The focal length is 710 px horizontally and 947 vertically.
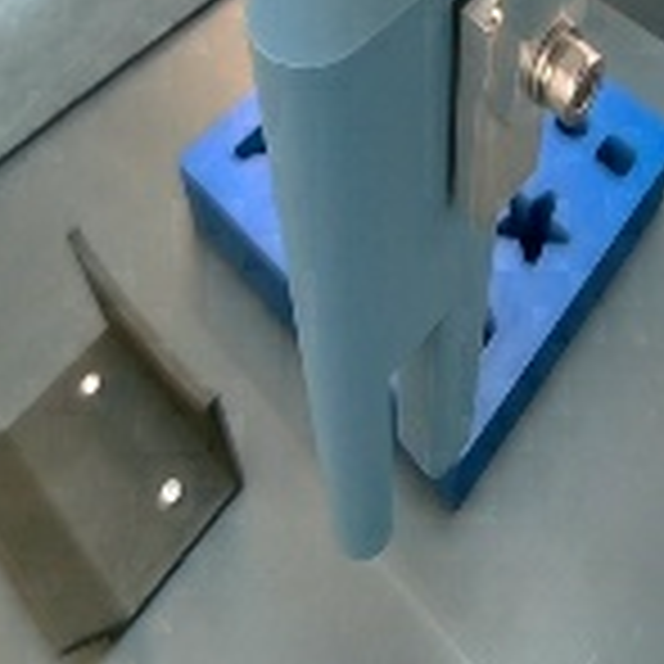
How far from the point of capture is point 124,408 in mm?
423

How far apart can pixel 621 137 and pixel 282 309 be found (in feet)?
0.748

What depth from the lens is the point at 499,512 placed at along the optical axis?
0.384 meters

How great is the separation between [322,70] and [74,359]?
1.258 feet

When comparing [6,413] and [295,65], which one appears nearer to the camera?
[295,65]

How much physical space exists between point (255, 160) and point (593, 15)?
306mm

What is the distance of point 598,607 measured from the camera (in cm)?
35.8

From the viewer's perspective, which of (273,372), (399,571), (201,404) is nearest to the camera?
(201,404)

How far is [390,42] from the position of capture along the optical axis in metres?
0.105

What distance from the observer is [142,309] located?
1.514 ft

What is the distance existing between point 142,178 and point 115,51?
0.097 m

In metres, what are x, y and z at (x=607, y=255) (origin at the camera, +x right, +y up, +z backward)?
(0.162, 0.034, -0.399)

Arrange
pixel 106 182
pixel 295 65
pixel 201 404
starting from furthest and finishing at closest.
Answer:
pixel 106 182 → pixel 201 404 → pixel 295 65

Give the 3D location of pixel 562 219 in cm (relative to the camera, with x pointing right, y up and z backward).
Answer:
(13.6, 5.0, -40.3)

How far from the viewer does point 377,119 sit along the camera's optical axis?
112mm

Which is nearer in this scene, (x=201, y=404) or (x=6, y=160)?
(x=201, y=404)

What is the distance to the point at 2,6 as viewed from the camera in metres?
0.518

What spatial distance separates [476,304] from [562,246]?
0.785 feet

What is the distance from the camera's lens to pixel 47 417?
42.5cm

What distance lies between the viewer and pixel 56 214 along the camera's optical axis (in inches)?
19.69

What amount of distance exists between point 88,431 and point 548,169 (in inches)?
11.58

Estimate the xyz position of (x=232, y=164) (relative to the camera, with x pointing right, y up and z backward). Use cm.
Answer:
(-6.0, 7.8, -43.9)

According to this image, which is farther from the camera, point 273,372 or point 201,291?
point 201,291
